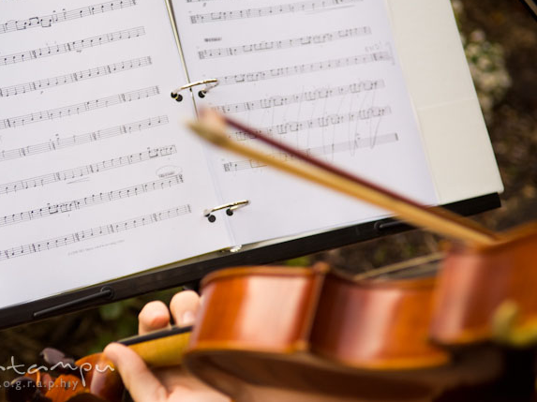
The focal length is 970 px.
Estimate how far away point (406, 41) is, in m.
0.97
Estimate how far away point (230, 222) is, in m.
0.92
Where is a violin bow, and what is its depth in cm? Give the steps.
Location: (340, 180)
Edges: (194, 121), (495, 242)
Span in the image = √((495 − 194)² + (242 − 121)²) = 324 px
Physical span ≈ 22.6 cm
Depth = focal length × physical span / span in the image = 970 × 22.6 / 324 = 67.7 cm
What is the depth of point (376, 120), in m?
0.95
